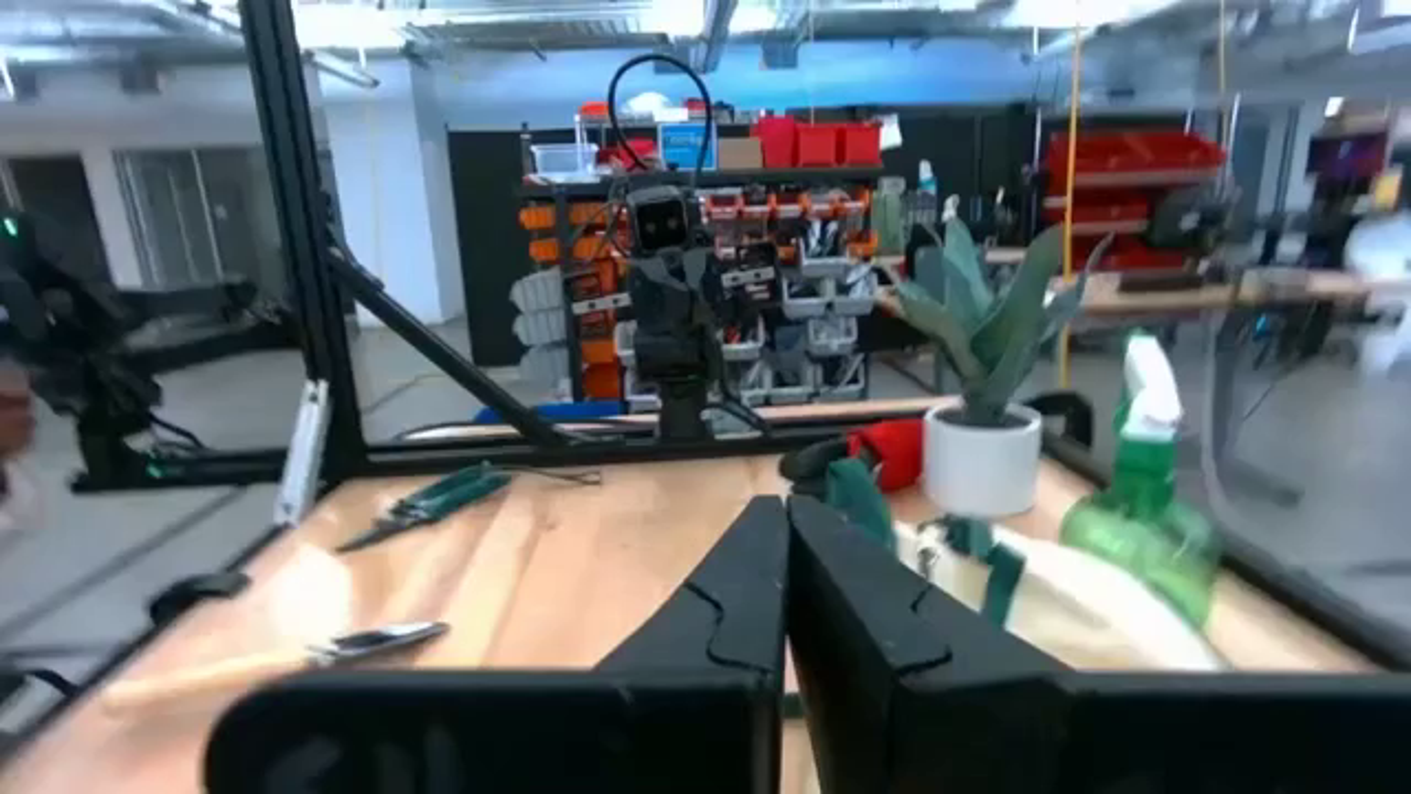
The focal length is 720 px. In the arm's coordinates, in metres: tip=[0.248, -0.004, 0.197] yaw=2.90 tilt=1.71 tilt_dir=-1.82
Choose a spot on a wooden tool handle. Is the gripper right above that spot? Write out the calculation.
Wooden tool handle: at (223, 680)
Spot straight below the gripper: below the image
Gap right in the image ≈ -0.304 m
Gap up in the image ≈ 0.266 m
Image right, in the arm's axes = (cos(yaw), sin(yaw)) = (cos(2.90), sin(2.90)) = (-0.971, 0.239)
Image up, in the arm's axes = (-sin(yaw), cos(yaw)) = (-0.239, -0.971)
Move = gap right * image right + gap up * image up = -0.304 * (-0.971, 0.239) + 0.266 * (-0.239, -0.971) = (0.232, -0.331) m
Target = tip + move = (0.248, -0.004) + (0.232, -0.331) = (0.480, -0.335) m
Length of the move = sqrt(0.232^2 + (-0.331)^2) = 0.404 m
Lined up (within 0.02 m)? 0.404 >= 0.02, so no
